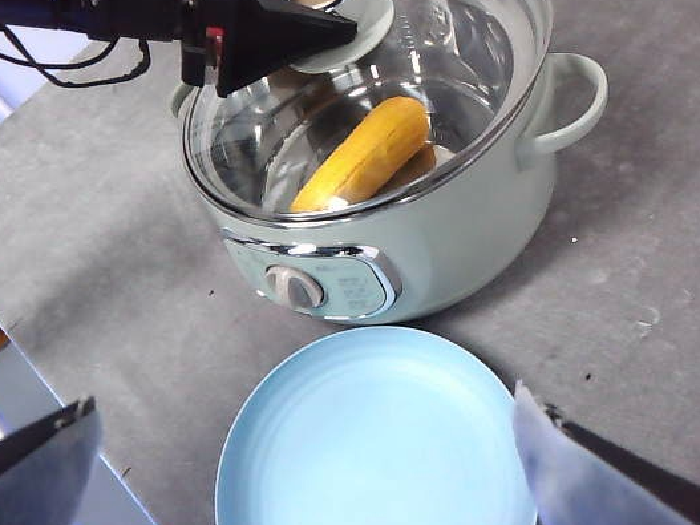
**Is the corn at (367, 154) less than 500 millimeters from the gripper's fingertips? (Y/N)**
Y.

